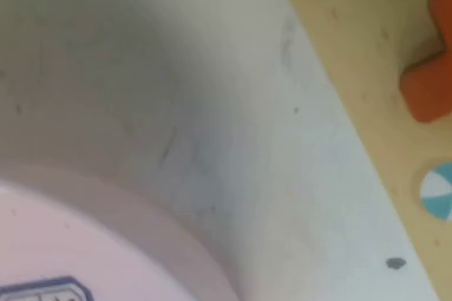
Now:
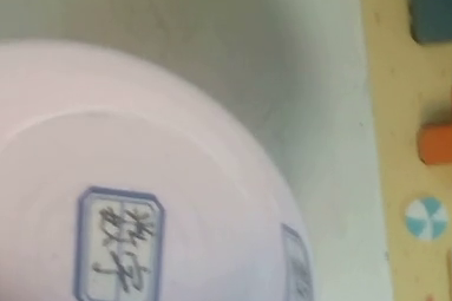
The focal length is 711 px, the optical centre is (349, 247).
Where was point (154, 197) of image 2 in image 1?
[71, 279]
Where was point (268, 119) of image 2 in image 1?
[170, 140]
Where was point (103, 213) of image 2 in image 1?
out of view
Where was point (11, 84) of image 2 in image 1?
out of view
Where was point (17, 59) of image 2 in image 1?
out of view
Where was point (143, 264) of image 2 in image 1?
out of view
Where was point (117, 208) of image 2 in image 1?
out of view
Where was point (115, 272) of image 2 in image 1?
out of view
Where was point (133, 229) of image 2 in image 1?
out of view
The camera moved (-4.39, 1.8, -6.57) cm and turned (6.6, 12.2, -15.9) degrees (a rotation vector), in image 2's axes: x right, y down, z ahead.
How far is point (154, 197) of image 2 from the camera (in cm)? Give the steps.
Same point in image 1: (71, 279)
Lens distortion: small
With the camera's turn undone = (71, 279) rotated by (-6.6, -12.2, 15.9) degrees = (-133, 259)
Shift in x = -133 - 154 = -287 px
Pixels from centre = -133 - 349 = -482 px
Depth = (focal length * move right - pixels from centre * move ahead) / shift = (711 * (-4.39) - (-482) * (-6.57)) / (-287) = (-3121.29 - 3166.74) / (-287) = -6288.03 / (-287) = 21.9 cm
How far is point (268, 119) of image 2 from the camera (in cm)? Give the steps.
Same point in image 1: (170, 140)
Lens distortion: small
With the camera's turn undone = (170, 140) rotated by (-6.6, -12.2, 15.9) degrees = (32, 148)
Shift in x = 32 - 268 = -236 px
Pixels from centre = 32 - 349 = -317 px
Depth = (focal length * move right - pixels from centre * move ahead) / shift = (711 * (-4.39) - (-317) * (-6.57)) / (-236) = (-3121.29 - 2082.69) / (-236) = -5203.98 / (-236) = 22.1 cm
